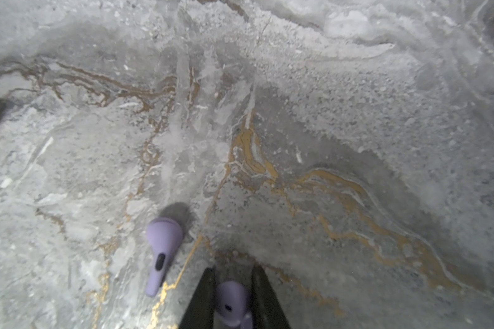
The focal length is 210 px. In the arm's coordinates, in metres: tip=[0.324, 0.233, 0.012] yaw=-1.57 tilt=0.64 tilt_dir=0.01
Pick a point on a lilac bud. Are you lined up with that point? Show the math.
Lilac bud: pixel (232, 301)
Spot straight below the gripper: (236, 280)
Error right in the image: about -0.002 m
Error up in the image: about -0.005 m
Image right, in the arm's axes = (cos(yaw), sin(yaw)) = (cos(-1.57), sin(-1.57)) = (0.001, -1.000)
Image up, in the arm's axes = (-sin(yaw), cos(yaw)) = (1.000, 0.001)
Move = error right * image right + error up * image up = -0.002 * (0.001, -1.000) + (-0.005) * (1.000, 0.001) = (-0.005, 0.002) m
New position = tip + move = (0.324, 0.233) + (-0.005, 0.002) = (0.319, 0.235) m
Length of the move = sqrt((-0.005)^2 + 0.002^2) = 0.005 m
Lined up (within 0.02 m)? 0.005 < 0.02, so yes
